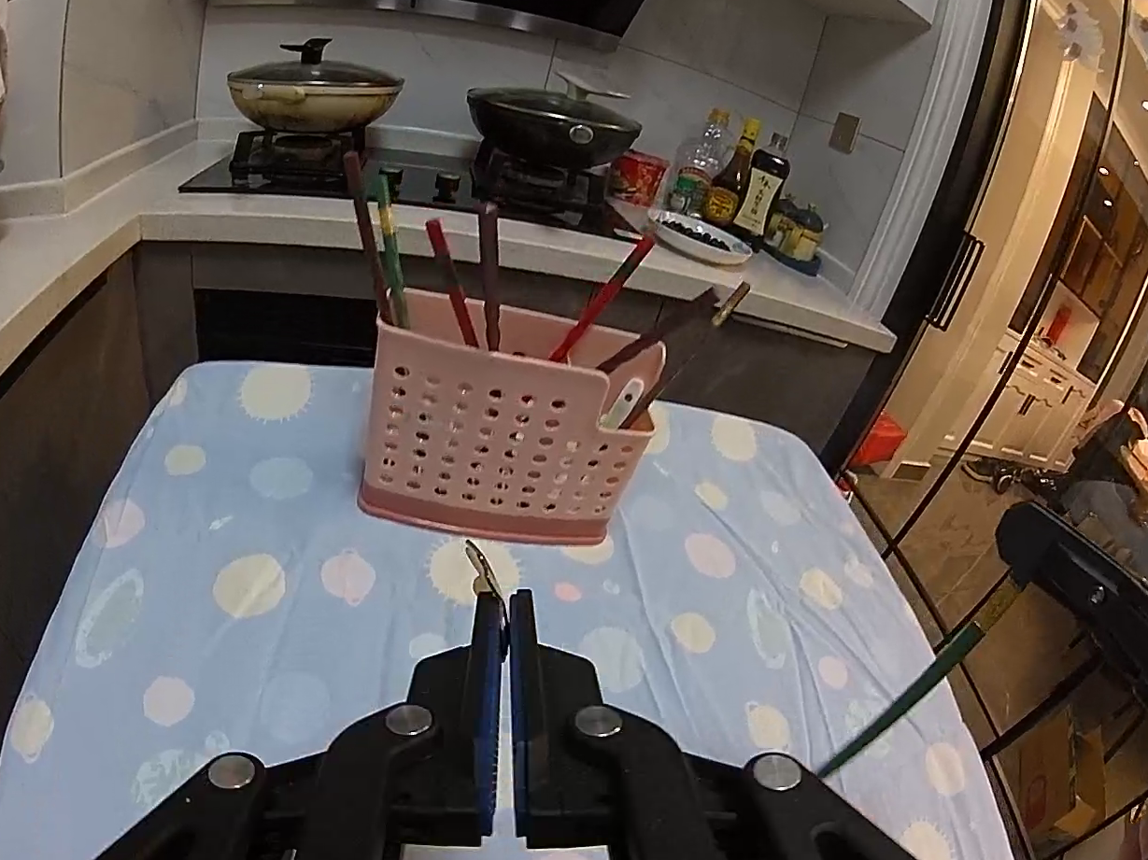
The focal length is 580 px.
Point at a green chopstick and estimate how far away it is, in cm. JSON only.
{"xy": [387, 207], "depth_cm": 32.6}
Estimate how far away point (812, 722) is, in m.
0.33
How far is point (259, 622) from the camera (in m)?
0.30
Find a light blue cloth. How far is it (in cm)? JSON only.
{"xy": [235, 608], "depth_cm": 30.7}
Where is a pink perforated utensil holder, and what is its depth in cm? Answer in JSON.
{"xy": [480, 444], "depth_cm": 35.5}
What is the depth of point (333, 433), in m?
0.45
